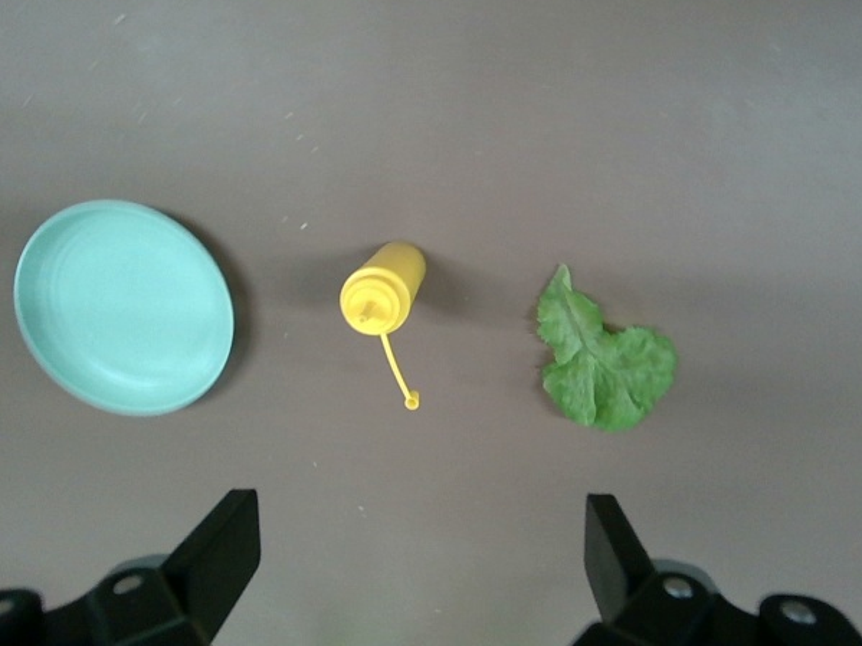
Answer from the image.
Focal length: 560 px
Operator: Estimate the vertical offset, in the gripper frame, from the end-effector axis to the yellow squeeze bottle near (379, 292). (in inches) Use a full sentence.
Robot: The up/down move of the end effector in its own frame that lines it up with the yellow squeeze bottle near (379, 292) is 1.7 inches up.
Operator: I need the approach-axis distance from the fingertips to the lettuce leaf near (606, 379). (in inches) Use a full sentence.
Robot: Projected onto the approach axis, the distance from the fingertips to the lettuce leaf near (606, 379) comes to 14.0 inches.
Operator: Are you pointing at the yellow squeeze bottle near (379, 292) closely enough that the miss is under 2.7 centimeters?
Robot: no
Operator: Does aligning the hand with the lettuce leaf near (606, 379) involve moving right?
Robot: yes
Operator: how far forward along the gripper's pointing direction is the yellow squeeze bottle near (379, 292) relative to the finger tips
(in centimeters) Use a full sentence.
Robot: Only counting the approach direction, the yellow squeeze bottle near (379, 292) is forward of the fingertip plane by 20.7 centimeters.
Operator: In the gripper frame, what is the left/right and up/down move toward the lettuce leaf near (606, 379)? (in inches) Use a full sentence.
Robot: In the end effector's frame, pointing the fingers straight at the lettuce leaf near (606, 379) calls for a shift of 5.8 inches right and 2.1 inches down.
